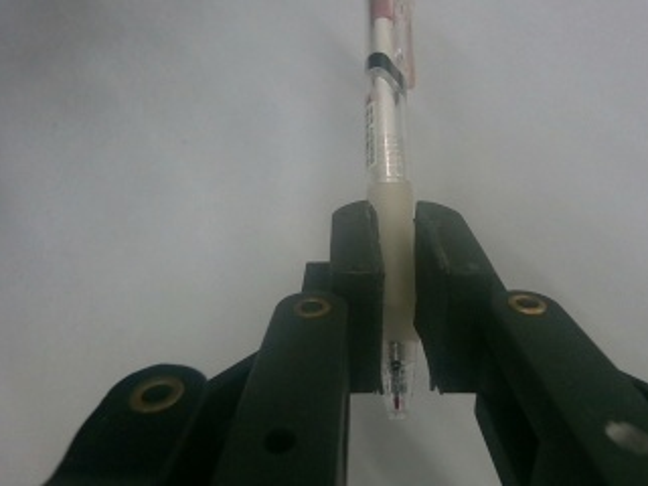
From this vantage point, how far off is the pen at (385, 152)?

Approximately 9.7 cm

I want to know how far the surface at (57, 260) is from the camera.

Approximately 15.2 cm

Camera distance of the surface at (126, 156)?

Approximately 16.9 cm

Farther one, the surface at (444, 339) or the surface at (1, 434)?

The surface at (1, 434)

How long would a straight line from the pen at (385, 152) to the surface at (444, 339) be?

Approximately 4.3 cm

